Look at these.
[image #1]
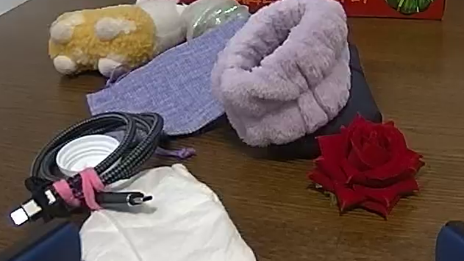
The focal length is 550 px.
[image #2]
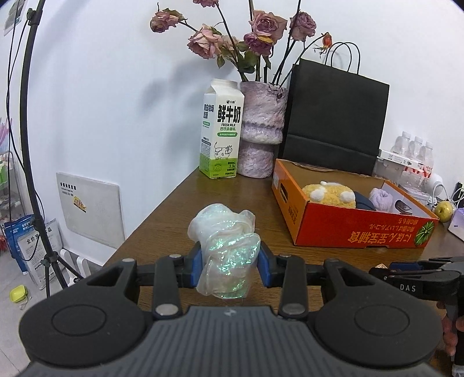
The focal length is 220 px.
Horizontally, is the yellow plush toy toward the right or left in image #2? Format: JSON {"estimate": "right"}
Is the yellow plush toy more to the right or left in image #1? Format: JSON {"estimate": "left"}
